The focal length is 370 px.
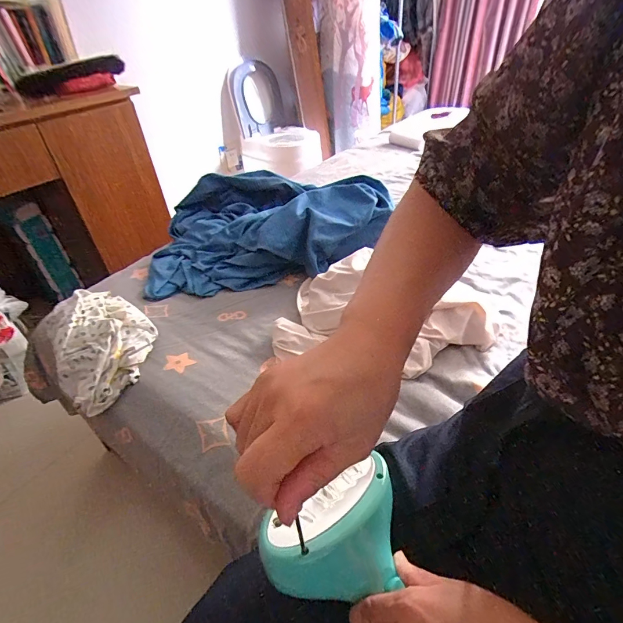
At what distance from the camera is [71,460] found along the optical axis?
4.391ft

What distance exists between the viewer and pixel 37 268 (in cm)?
139.1

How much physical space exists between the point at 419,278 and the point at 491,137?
103mm

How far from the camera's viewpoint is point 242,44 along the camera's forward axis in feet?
6.32

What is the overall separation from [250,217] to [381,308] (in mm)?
636

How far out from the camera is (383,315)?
25.1cm

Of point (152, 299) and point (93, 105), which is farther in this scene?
point (93, 105)

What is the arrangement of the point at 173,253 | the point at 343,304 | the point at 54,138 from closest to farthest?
1. the point at 343,304
2. the point at 173,253
3. the point at 54,138

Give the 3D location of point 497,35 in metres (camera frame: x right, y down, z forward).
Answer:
(1.114, -1.657, 2.236)

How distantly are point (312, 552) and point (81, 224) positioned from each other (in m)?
1.47

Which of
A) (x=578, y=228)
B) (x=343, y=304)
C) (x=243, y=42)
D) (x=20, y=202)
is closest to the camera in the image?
(x=578, y=228)

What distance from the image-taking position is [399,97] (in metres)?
2.52

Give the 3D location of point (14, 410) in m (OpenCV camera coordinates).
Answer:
(-0.974, 0.326, 1.222)

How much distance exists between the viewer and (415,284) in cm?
27.6

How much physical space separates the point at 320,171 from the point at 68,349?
37.21 inches

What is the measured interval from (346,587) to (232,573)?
18.4 centimetres

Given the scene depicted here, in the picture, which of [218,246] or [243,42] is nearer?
[218,246]

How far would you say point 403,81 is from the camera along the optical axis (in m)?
2.48

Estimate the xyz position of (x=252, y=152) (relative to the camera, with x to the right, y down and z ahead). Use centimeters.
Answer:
(-35.2, -95.3, 223.3)

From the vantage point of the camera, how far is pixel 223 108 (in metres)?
1.97

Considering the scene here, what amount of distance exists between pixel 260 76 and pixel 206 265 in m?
2.05

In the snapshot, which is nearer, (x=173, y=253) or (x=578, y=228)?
(x=578, y=228)

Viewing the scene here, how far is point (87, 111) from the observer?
110.8cm
